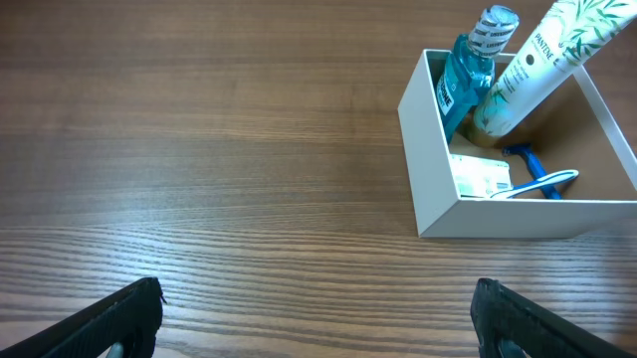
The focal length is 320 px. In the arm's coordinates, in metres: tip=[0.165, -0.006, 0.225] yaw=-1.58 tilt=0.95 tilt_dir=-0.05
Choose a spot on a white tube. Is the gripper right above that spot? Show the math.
White tube: pixel (580, 24)
Where the gripper would land: (301, 335)
Offset right in the picture ≈ 0.229 m
Offset up in the picture ≈ 0.235 m
Picture right, in the arm's axes = (cos(yaw), sin(yaw)) = (cos(-1.58), sin(-1.58)) = (-0.009, -1.000)
Picture up, in the arm's axes = (-sin(yaw), cos(yaw)) = (1.000, -0.009)
Move = offset right × picture right + offset up × picture up = 0.229 × (-0.009, -1.000) + 0.235 × (1.000, -0.009) = (0.233, -0.231) m
Goal = tip + move = (0.165, -0.006) + (0.233, -0.231) = (0.398, -0.237) m
Length of the move = √(0.233² + (-0.231)²) = 0.328 m
Lined up (within 0.02 m)? 0.328 ≥ 0.02, so no
